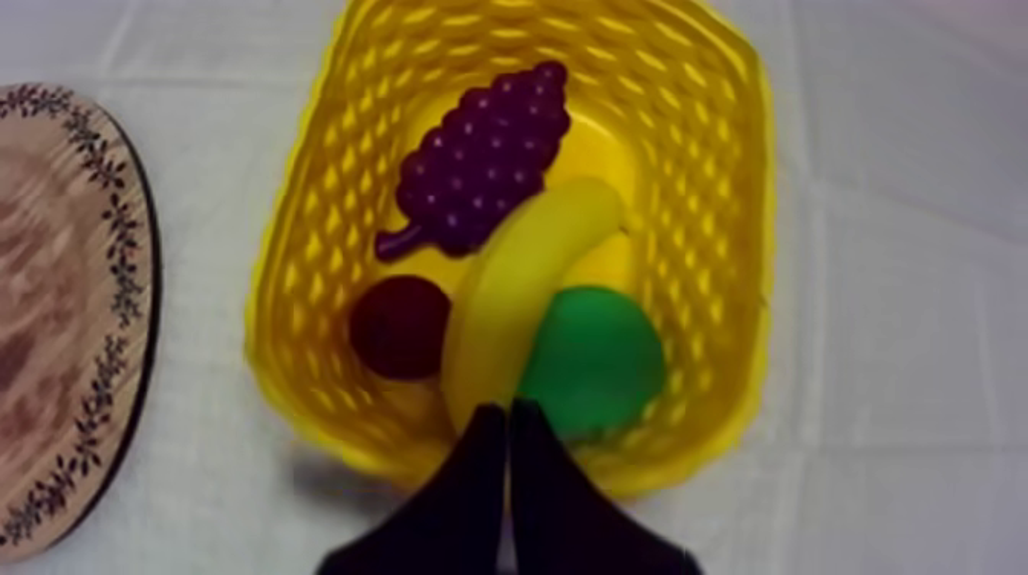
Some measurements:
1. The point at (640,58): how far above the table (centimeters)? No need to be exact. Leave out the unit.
5
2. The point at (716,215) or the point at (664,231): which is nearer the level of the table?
point at (664,231)
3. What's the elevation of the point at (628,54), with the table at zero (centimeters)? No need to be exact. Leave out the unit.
5
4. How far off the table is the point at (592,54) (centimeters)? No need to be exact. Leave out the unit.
4
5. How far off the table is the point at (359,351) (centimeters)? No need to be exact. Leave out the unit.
4
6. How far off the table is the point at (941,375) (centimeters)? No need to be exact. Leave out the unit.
0
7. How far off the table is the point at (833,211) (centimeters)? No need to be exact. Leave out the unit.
0
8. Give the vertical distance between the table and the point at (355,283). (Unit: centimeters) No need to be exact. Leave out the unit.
4
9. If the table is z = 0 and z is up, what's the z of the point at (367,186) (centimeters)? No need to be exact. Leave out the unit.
4
